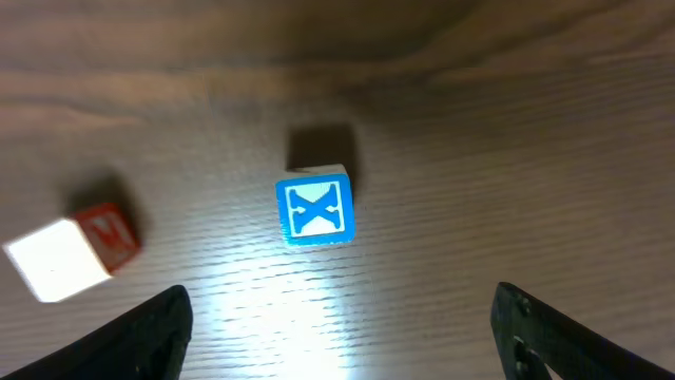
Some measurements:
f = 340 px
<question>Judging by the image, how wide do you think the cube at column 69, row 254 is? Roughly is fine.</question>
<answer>I'd put it at 3 cm.</answer>
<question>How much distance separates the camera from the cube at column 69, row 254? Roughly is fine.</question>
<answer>Approximately 14 cm.</answer>
